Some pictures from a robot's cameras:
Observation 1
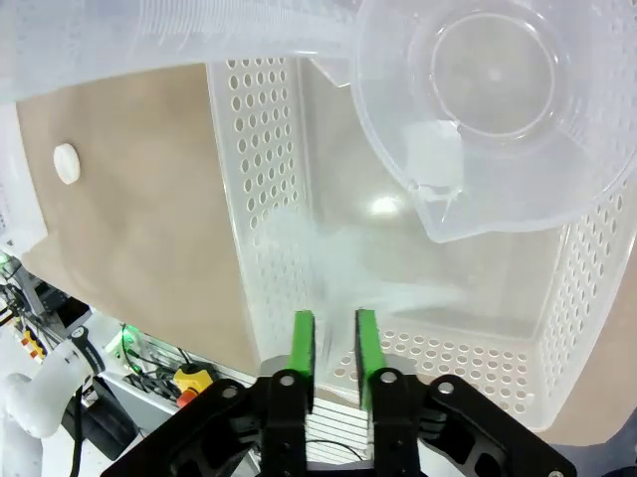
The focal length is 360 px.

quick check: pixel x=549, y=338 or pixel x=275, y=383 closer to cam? pixel x=275, y=383
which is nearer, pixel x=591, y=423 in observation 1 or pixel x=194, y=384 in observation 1 pixel x=591, y=423 in observation 1
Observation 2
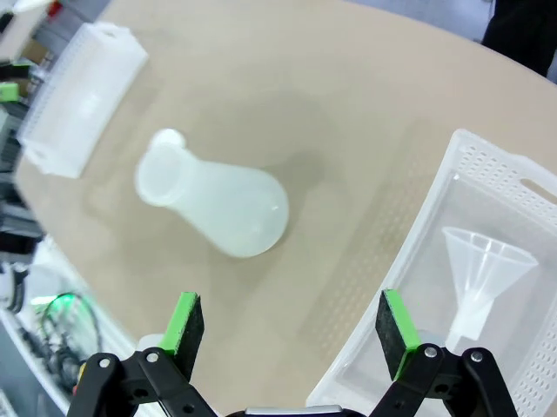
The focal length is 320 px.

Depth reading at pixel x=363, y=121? around 35.2 centimetres
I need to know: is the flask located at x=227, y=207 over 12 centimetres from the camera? yes
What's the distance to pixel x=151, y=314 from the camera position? around 39.4 centimetres
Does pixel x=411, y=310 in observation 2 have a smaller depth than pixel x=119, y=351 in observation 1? yes
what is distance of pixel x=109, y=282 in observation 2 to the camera around 42.9 centimetres
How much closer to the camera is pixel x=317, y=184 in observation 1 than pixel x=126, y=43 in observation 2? 17.7 centimetres
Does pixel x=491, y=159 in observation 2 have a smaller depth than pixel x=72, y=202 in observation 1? yes
